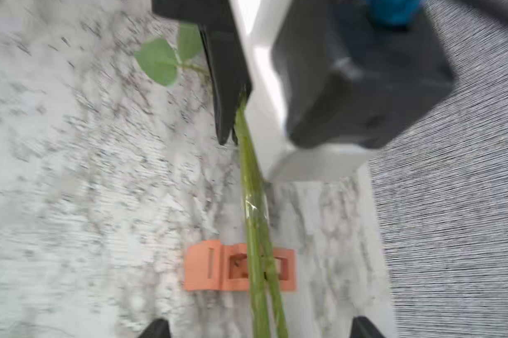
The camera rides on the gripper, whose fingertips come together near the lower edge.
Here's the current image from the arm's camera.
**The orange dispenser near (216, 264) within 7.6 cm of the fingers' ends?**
No.

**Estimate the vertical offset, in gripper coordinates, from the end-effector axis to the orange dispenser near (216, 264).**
10.0 cm down.

